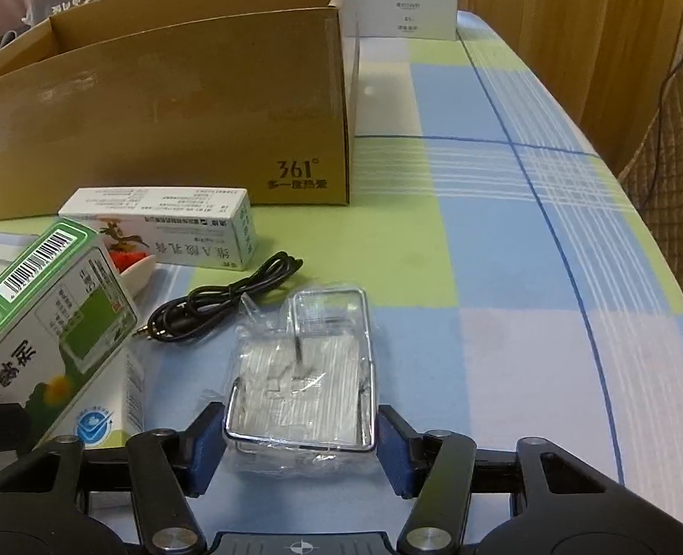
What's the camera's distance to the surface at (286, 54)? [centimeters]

It's about 19.5cm away.

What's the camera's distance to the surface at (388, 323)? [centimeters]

It's about 21.2cm away.

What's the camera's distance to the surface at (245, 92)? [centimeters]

It's about 21.2cm away.

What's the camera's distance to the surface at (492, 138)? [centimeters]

It's about 33.2cm away.

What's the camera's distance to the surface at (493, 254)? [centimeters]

It's about 24.2cm away.

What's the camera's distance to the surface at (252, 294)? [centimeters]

It's about 21.2cm away.

